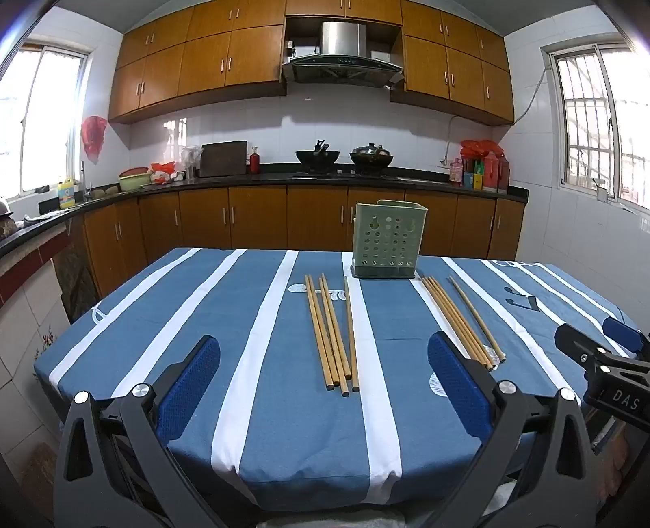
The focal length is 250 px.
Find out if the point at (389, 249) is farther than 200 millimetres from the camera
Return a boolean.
True
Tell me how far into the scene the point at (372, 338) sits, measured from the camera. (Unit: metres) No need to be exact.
About 0.31 metres.
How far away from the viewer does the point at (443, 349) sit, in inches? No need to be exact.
Close to 4 inches.
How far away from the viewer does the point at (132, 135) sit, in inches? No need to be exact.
About 69 inches from the camera.
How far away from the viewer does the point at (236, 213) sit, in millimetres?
Looks like 1548 millimetres.
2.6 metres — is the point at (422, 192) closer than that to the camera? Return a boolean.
True
